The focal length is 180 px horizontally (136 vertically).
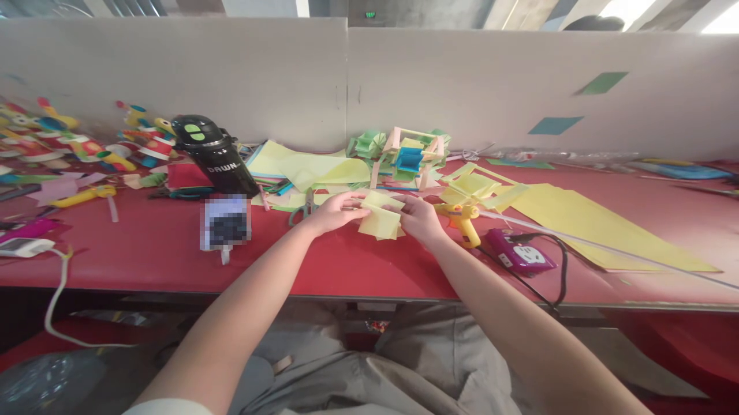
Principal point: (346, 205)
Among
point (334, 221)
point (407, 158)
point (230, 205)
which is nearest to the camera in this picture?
point (334, 221)

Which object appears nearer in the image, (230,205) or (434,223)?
(434,223)

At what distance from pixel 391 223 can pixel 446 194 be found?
194 mm

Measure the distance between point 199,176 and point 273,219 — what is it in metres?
0.27

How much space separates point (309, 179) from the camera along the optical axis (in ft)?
1.64

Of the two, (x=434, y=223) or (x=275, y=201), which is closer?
(x=434, y=223)

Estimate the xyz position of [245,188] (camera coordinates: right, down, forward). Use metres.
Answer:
(-0.249, -0.057, 0.446)

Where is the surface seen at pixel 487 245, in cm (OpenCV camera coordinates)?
(27.7, 10.3, 35.6)

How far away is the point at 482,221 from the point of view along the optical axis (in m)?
0.41

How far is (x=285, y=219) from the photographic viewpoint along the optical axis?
409 millimetres

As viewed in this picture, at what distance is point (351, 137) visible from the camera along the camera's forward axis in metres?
0.64

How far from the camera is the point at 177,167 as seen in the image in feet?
1.53

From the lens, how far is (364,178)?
50.7cm

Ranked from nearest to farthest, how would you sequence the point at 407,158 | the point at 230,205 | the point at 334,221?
the point at 334,221, the point at 230,205, the point at 407,158

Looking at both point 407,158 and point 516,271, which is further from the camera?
point 407,158

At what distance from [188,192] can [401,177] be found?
1.836ft

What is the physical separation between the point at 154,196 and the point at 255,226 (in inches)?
12.73

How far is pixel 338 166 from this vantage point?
19.48 inches

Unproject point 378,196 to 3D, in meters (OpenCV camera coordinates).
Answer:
(0.061, -0.024, 0.349)

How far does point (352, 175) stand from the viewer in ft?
1.65

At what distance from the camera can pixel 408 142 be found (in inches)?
20.24

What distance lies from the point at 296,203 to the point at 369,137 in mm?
349

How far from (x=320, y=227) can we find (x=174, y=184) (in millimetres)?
458
